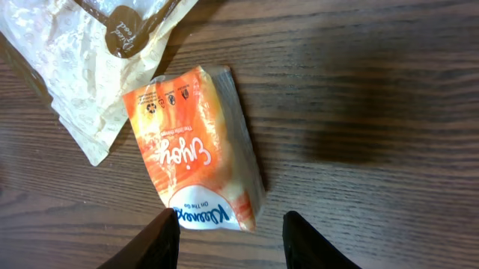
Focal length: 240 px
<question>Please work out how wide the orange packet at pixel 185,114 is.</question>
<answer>Approximately 5.2 centimetres</answer>
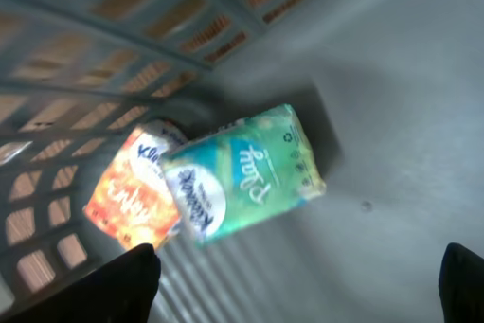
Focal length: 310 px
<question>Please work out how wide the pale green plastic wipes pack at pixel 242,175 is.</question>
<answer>Approximately 5.0 centimetres</answer>
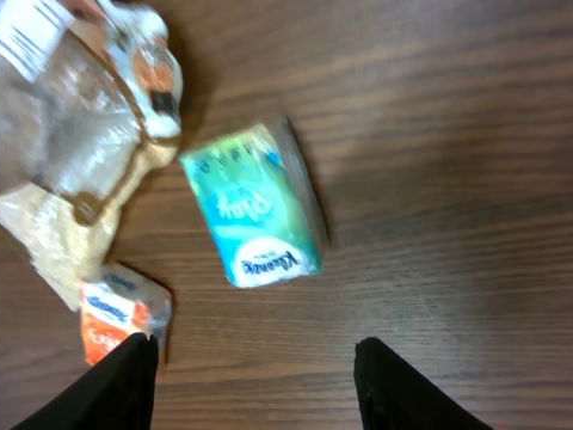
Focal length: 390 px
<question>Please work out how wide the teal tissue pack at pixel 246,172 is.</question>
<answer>Approximately 5.3 centimetres</answer>
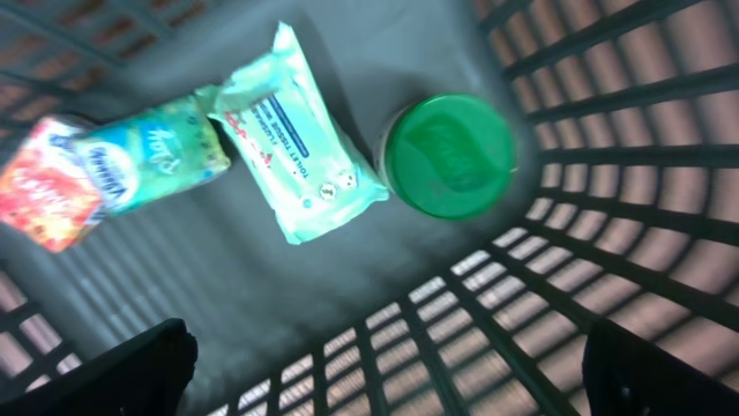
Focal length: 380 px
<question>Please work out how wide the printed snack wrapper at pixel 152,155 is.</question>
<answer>Approximately 5.0 centimetres</answer>
